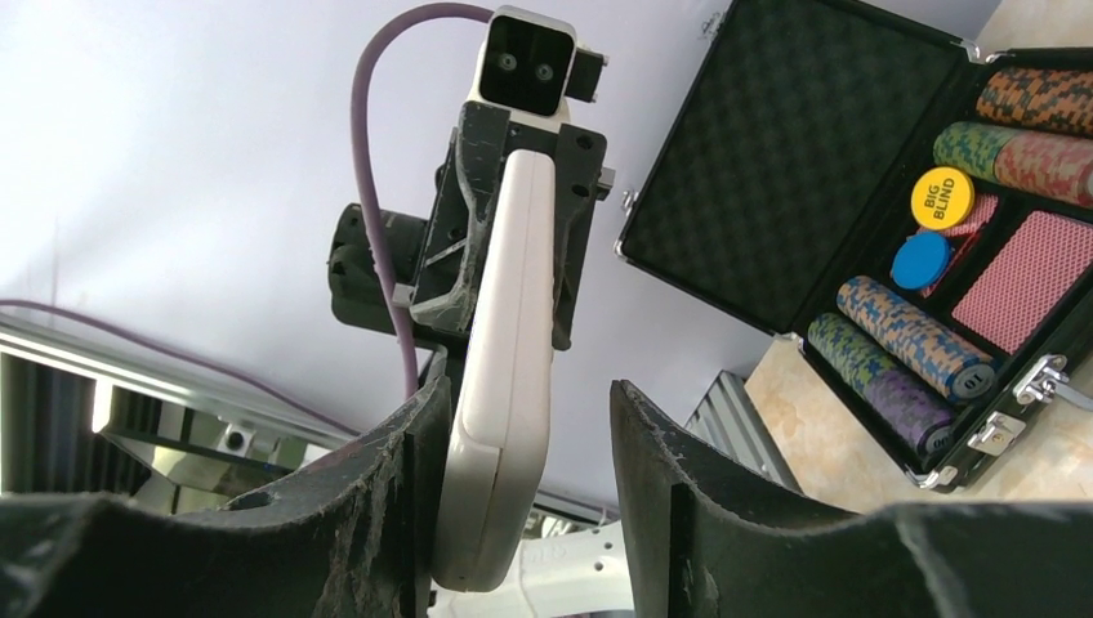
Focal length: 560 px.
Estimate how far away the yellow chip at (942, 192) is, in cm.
45.9
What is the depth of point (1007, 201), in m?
0.41
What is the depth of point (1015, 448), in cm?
36.4
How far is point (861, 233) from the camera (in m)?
0.52
